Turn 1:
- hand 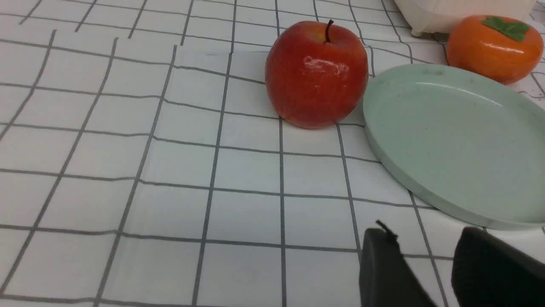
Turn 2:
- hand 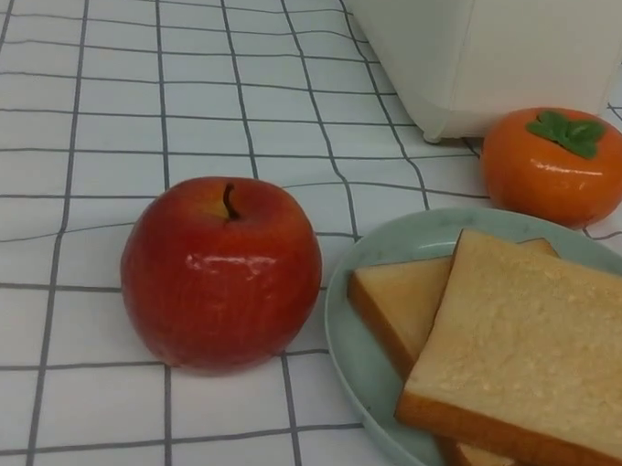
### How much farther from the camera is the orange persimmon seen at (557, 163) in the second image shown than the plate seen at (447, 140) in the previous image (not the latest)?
137 millimeters

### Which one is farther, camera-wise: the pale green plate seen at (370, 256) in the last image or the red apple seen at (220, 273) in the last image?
the pale green plate

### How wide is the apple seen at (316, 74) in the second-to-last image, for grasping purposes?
75 millimeters

